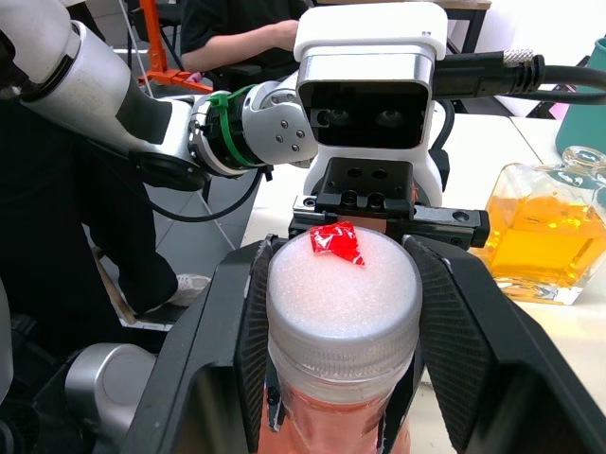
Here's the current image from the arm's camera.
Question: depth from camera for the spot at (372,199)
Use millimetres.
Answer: 142

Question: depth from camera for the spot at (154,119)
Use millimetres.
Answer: 289

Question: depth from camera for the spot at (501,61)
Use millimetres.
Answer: 121

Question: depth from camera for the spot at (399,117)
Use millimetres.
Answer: 119

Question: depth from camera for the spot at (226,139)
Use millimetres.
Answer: 273

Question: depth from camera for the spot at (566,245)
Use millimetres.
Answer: 296

